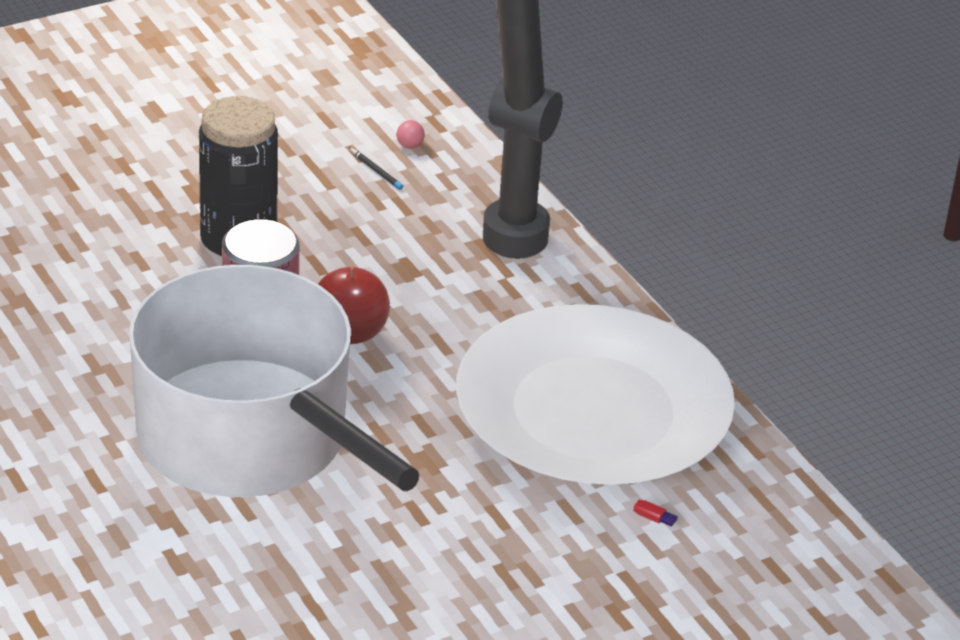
The plug located at [654, 512] has a depth from the camera of 2.4 meters.
The pot located at [243, 359] has a depth from the camera of 2.5 meters.
The jar located at [236, 167] has a depth from the camera of 2.6 meters.
The ball located at [410, 134] has a depth from the camera of 2.8 meters.
